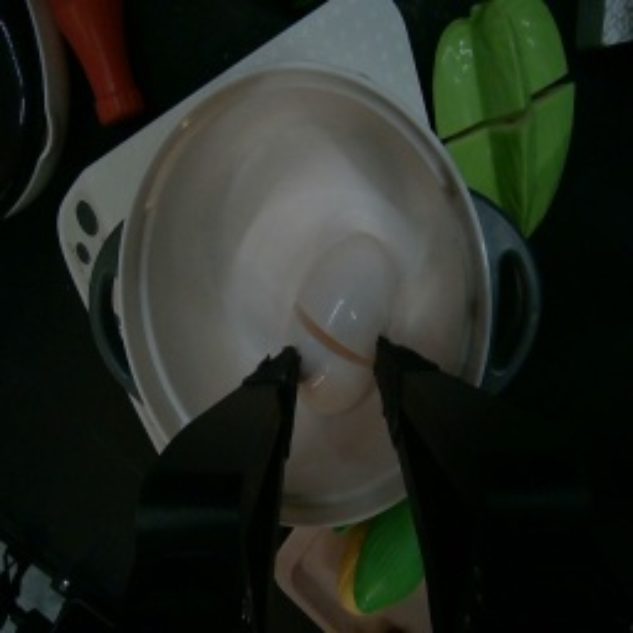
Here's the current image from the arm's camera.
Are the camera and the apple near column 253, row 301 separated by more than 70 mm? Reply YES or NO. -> no apple in view
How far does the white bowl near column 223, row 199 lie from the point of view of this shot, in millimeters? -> 148
